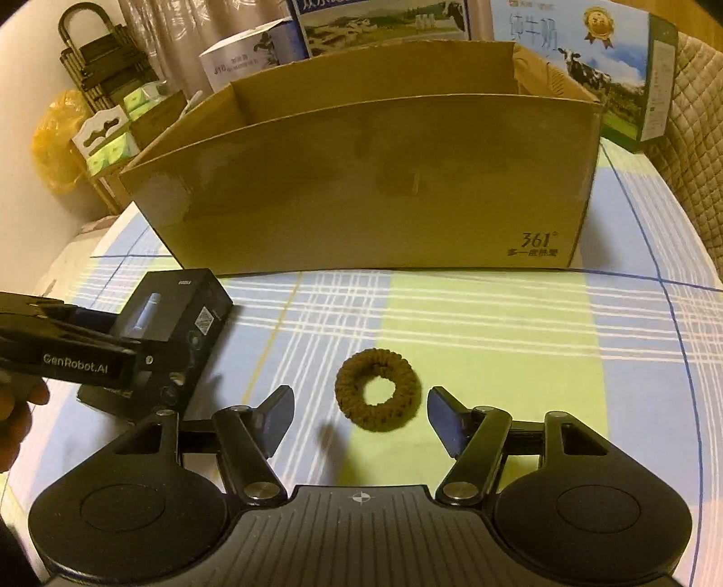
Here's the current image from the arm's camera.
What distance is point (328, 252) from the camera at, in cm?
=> Seen from the camera, point (328, 252) lies at a depth of 24.4 cm.
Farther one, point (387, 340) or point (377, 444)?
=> For point (387, 340) versus point (377, 444), the deeper object is point (387, 340).
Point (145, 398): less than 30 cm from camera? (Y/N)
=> Y.
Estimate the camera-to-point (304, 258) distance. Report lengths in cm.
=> Point (304, 258) has a depth from the camera of 25.3 cm.
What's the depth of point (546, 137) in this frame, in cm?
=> Point (546, 137) appears at a camera distance of 14.1 cm.
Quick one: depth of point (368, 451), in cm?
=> Relative to the camera, point (368, 451) sits at a depth of 17.3 cm.
